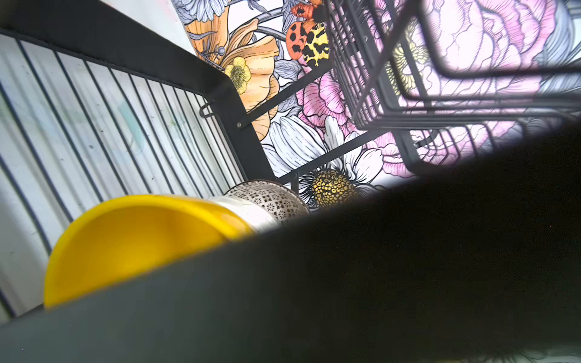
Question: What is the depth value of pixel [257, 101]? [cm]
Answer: Roughly 40.0 cm from the viewpoint.

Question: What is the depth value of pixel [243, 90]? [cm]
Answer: Roughly 40.4 cm from the viewpoint.

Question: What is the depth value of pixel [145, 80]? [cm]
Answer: Roughly 23.4 cm from the viewpoint.

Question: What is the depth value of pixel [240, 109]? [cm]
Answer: Roughly 29.3 cm from the viewpoint.

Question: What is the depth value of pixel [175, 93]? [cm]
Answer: Roughly 26.9 cm from the viewpoint.

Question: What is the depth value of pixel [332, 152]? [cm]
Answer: Roughly 26.6 cm from the viewpoint.

